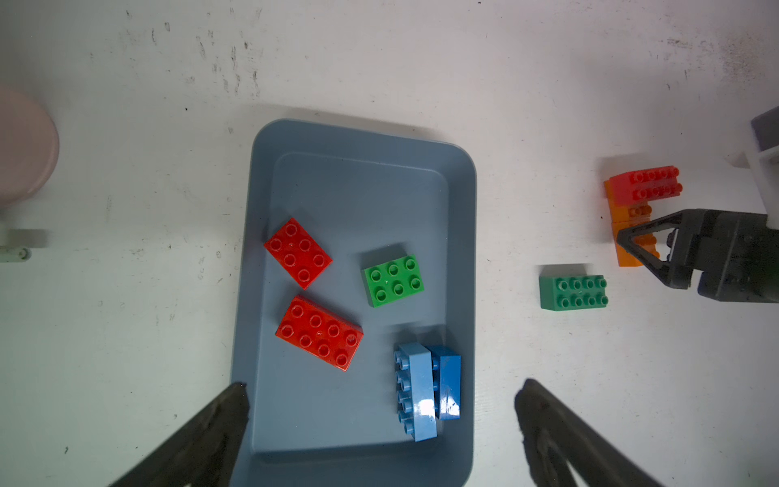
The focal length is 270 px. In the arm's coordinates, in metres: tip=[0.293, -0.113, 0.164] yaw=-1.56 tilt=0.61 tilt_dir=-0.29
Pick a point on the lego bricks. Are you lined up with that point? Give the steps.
Lego bricks: pixel (319, 332)
Going straight down, the gripper lands at: (352, 323)
Error right in the image ≈ -0.025 m
Error up in the image ≈ -0.006 m
Image right, in the arm's axes = (cos(yaw), sin(yaw)) = (cos(-1.56), sin(-1.56)) = (0.011, -1.000)
Image up, in the arm's axes = (-sin(yaw), cos(yaw)) = (1.000, 0.011)
Move = error right * image right + error up * image up = -0.025 * (0.011, -1.000) + (-0.006) * (1.000, 0.011) = (-0.006, 0.025) m
New position = tip + move = (0.293, -0.113) + (-0.006, 0.025) = (0.287, -0.088) m
Distance to move = sqrt((-0.006)^2 + 0.025^2) = 0.026 m
Lined up (within 0.02 m)? 0.026 >= 0.02, so no
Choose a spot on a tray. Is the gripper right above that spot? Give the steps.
Tray: pixel (358, 176)
Going straight down, the gripper lands at: (352, 323)
Error right in the image ≈ 0.006 m
Error up in the image ≈ 0.123 m
Image right, in the arm's axes = (cos(yaw), sin(yaw)) = (cos(-1.56), sin(-1.56)) = (0.011, -1.000)
Image up, in the arm's axes = (-sin(yaw), cos(yaw)) = (1.000, 0.011)
Move = error right * image right + error up * image up = 0.006 * (0.011, -1.000) + 0.123 * (1.000, 0.011) = (0.123, -0.005) m
New position = tip + move = (0.293, -0.113) + (0.123, -0.005) = (0.416, -0.118) m
Distance to move = sqrt(0.123^2 + (-0.005)^2) = 0.123 m
Lined up (within 0.02 m)? 0.123 >= 0.02, so no
